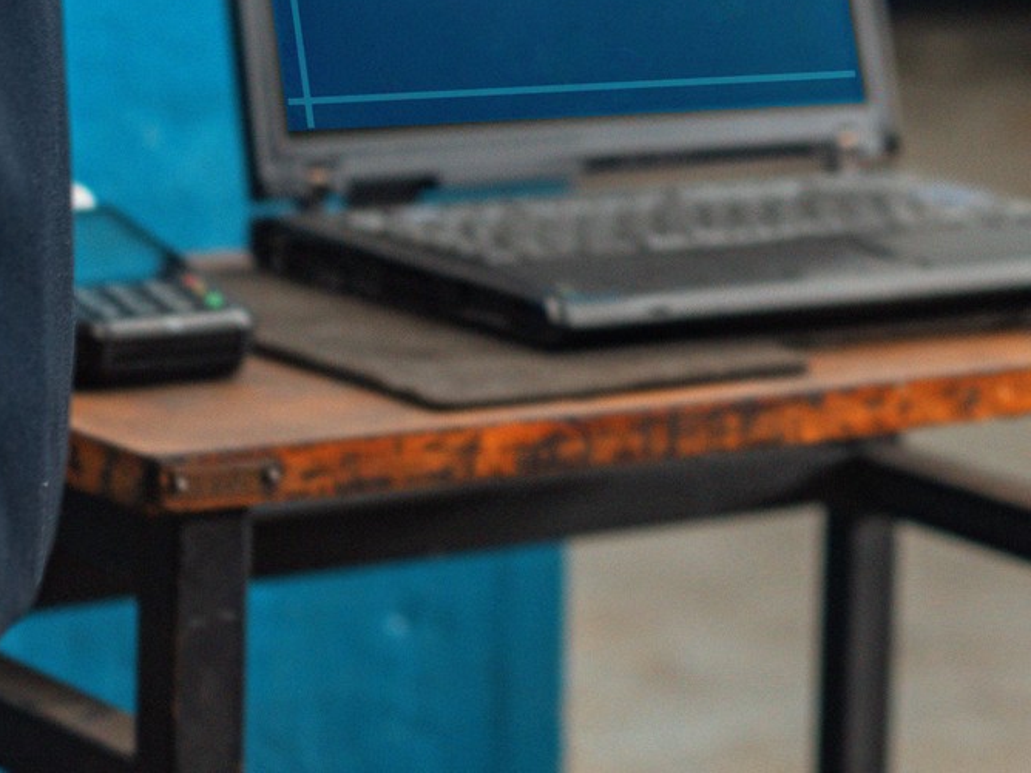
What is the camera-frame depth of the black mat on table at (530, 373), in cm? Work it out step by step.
Opposite edges: (213, 281), (803, 370)
True span parallel to the image plane ≈ 25.5 cm
Span in the image = √((803 − 213)² + (370 − 281)²) = 597 px
Focal length ≈ 6030 px
Depth = focal length × true span ÷ span in the image = 6030 × 25.5 ÷ 597 = 257.6 cm
